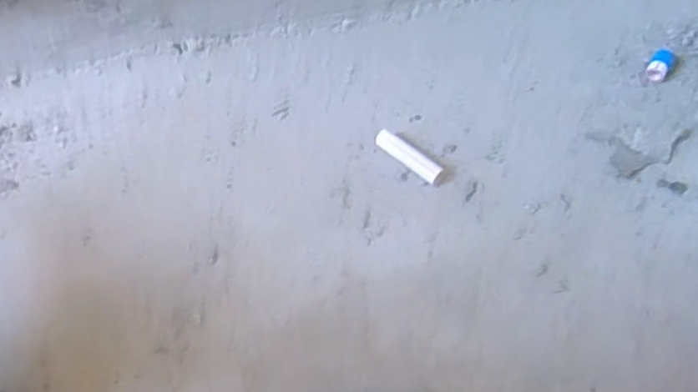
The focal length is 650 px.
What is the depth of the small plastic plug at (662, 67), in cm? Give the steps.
Edges: (669, 49), (651, 81)
Actual size: about 4.0 cm
Size in pixels = sqrt((669 - 651)^2 + (81 - 49)^2) = 37 px
Distance from the camera = focal length * actual size / size in pixels = 650 * 4.0 / 37 = 70.3 cm
